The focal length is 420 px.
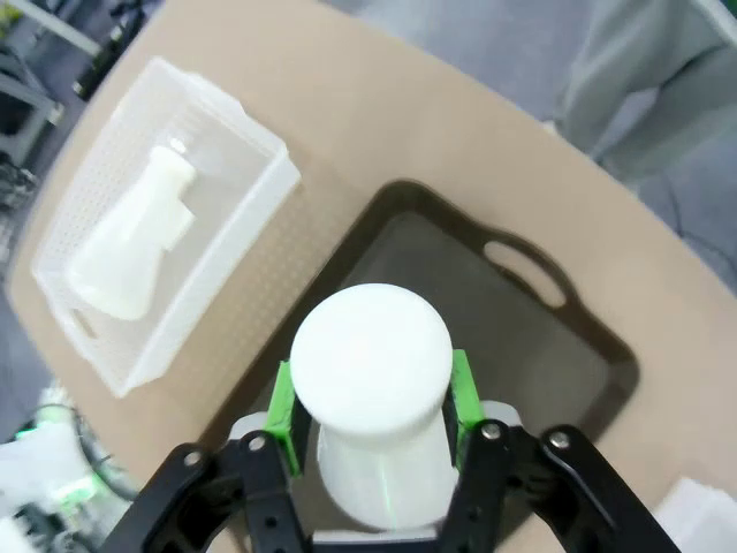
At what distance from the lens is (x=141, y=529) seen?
2.87 inches

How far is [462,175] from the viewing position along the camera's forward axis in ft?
1.206

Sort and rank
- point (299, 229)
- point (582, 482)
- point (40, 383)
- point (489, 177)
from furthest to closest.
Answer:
point (40, 383), point (299, 229), point (489, 177), point (582, 482)

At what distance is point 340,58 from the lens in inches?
15.46

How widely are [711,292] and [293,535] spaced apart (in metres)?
0.429

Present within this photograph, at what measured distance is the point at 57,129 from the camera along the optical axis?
5.142 ft

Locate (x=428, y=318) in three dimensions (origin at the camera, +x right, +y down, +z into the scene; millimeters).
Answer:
(18, 10, 129)

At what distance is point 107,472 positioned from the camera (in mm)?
592

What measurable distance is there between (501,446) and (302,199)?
340mm

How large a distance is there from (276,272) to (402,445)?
29.9 centimetres

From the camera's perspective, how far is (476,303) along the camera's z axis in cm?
35.9

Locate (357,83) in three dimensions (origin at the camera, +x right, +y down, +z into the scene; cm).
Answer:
(-1.3, -20.4, 38.8)

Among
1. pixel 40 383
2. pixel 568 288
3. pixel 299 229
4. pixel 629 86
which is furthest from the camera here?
pixel 40 383

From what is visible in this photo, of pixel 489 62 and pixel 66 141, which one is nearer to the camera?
pixel 489 62

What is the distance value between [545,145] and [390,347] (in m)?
0.316

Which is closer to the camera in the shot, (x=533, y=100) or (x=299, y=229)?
(x=299, y=229)

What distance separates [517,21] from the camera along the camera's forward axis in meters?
1.216

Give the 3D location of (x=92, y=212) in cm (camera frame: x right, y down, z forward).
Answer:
(-32.9, -8.7, 41.6)

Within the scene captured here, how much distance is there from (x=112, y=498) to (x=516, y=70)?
62.70 inches

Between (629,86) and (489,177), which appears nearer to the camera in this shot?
(489,177)

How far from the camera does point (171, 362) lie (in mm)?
414

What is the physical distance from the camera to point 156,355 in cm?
36.3
